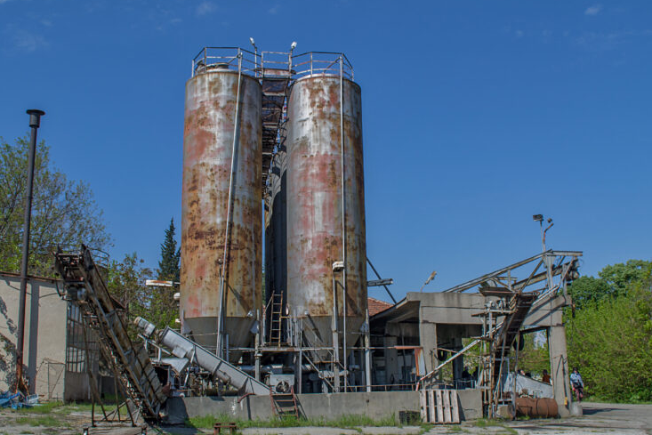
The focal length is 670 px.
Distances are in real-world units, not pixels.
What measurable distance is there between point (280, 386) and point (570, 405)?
36.4 feet

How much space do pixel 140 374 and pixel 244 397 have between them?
17.0 ft

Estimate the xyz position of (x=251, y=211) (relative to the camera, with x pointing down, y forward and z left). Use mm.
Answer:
(-247, 26399, 2947)

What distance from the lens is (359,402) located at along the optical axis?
22.0 metres

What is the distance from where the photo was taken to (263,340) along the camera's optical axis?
998 inches

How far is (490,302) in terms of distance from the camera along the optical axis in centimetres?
2504

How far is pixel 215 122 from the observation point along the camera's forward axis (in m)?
26.6

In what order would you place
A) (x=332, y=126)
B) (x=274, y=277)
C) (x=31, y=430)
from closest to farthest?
(x=31, y=430), (x=332, y=126), (x=274, y=277)

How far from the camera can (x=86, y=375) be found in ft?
94.8

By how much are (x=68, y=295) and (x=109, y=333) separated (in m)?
1.39

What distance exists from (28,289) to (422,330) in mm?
15361

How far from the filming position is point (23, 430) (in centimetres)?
1650

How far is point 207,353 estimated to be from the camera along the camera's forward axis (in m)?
22.1

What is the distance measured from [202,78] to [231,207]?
5676 mm

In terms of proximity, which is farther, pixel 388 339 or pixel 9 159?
pixel 9 159

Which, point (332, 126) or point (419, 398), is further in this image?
point (332, 126)

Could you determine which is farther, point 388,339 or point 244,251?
point 388,339

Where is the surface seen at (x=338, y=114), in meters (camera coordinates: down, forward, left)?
(-4.18, 27.25, -0.50)

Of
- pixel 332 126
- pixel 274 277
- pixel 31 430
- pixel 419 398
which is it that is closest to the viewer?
pixel 31 430

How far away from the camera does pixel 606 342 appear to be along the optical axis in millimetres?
39856

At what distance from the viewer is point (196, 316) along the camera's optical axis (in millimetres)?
24922

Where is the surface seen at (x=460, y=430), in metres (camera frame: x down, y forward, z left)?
(6.37, 20.07, -4.02)

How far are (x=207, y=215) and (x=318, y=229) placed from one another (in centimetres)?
431
